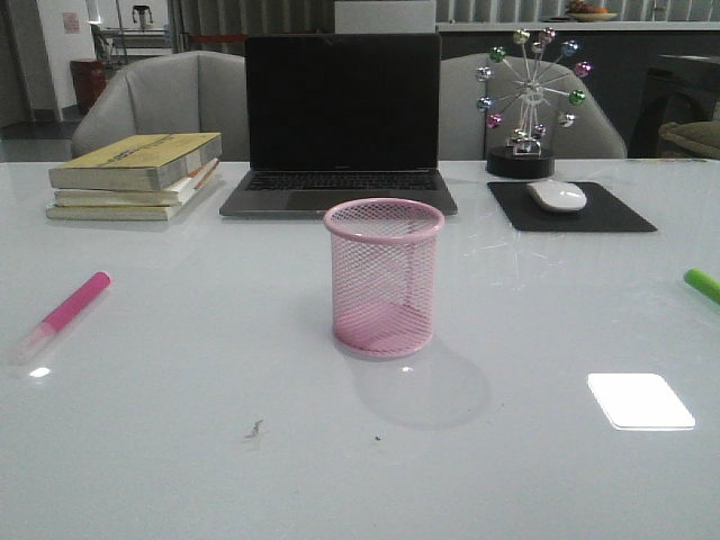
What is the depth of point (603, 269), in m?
0.553
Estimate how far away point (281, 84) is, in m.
0.864
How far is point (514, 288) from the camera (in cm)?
51.4
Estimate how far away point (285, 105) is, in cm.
86.9
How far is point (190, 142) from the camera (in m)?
0.790
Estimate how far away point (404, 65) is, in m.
0.852
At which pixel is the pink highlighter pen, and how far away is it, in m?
(99, 282), 0.505 m
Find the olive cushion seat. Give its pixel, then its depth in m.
(707, 133), 1.550 m
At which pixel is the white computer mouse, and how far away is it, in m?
(558, 196), 0.694 m
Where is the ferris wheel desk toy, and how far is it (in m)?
(523, 156), 0.857 m
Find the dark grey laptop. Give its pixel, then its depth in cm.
(332, 120), 87.3 cm
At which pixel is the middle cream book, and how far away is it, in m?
(179, 191), 0.704 m
